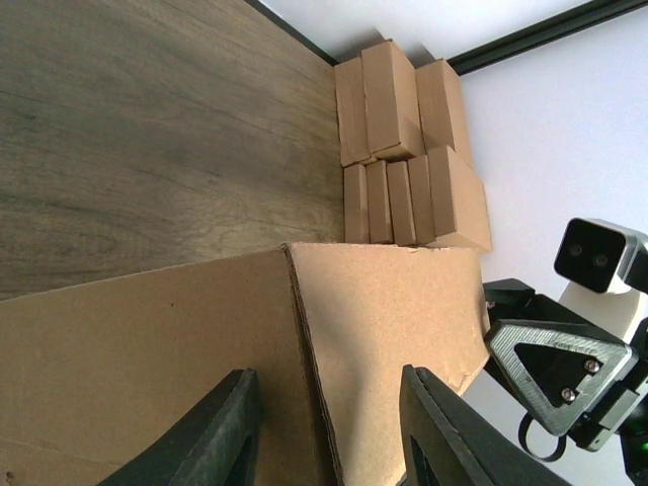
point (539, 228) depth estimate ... 688 millimetres.
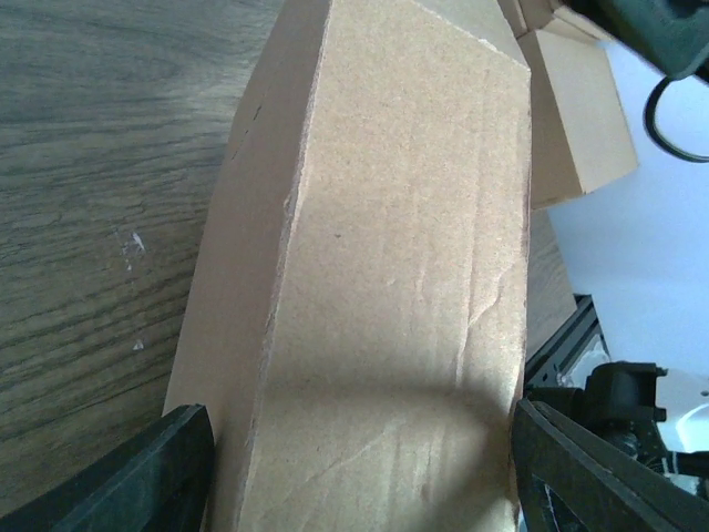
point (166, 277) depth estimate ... 274 millimetres.
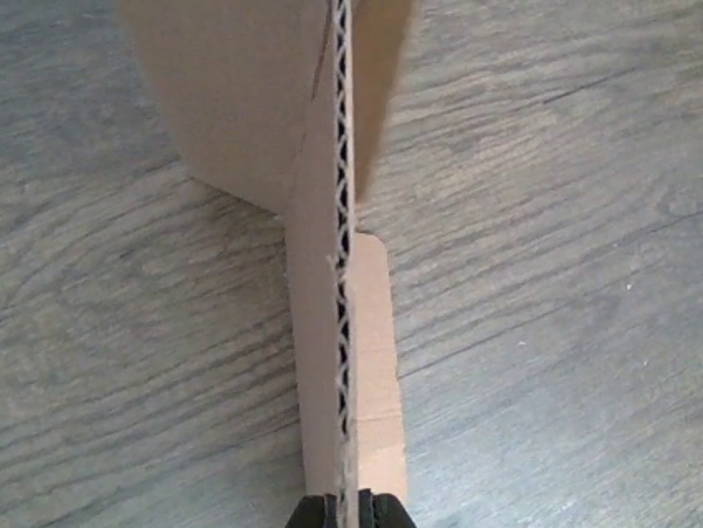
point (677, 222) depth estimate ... 428 millimetres.
